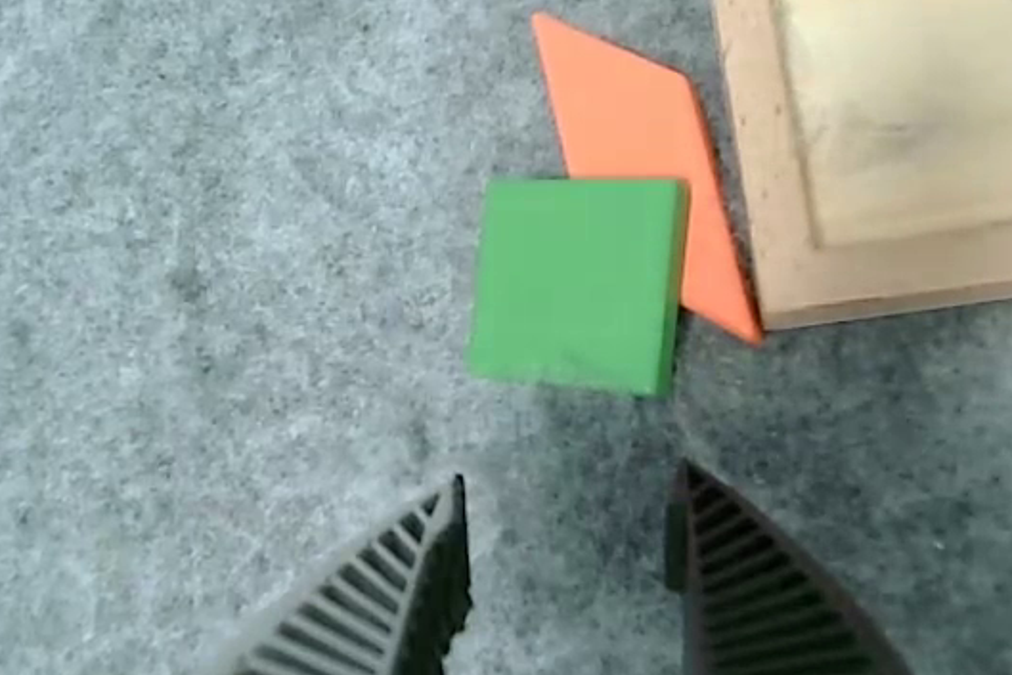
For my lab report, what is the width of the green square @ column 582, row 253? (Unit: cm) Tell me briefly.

Looks like 3.4 centimetres.

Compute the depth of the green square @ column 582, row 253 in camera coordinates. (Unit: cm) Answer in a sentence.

It's 14.4 centimetres away.

